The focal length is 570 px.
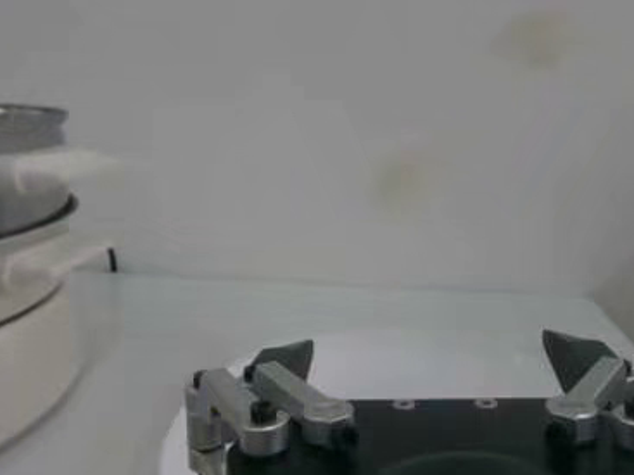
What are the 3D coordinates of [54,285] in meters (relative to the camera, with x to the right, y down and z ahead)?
(-0.194, 0.036, 0.462)

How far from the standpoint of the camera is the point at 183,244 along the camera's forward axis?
0.761 metres

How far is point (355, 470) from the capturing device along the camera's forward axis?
138mm

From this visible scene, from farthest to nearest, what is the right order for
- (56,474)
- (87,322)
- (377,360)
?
(87,322) > (377,360) > (56,474)

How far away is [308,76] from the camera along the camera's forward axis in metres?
0.695

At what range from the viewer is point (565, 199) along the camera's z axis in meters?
0.684

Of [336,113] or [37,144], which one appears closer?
[37,144]

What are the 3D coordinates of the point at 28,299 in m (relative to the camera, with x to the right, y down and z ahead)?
(-0.195, 0.042, 0.425)

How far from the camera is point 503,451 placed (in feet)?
0.456

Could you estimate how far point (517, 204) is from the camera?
2.276ft

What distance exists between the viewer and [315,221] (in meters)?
0.732

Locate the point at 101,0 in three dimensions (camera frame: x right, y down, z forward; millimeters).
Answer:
(-261, -290, 731)

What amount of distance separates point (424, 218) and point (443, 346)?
22.5cm

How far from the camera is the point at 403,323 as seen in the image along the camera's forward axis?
2.048 ft

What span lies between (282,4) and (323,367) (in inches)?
16.99

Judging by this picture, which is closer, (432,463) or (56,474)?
(432,463)

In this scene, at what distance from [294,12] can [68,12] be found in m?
0.283

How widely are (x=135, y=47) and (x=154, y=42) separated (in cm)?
2.6

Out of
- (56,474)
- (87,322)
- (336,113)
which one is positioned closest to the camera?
(56,474)

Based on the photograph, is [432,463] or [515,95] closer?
[432,463]

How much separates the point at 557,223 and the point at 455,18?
0.938 feet

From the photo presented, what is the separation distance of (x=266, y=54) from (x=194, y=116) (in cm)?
11.8

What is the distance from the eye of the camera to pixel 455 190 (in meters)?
0.700
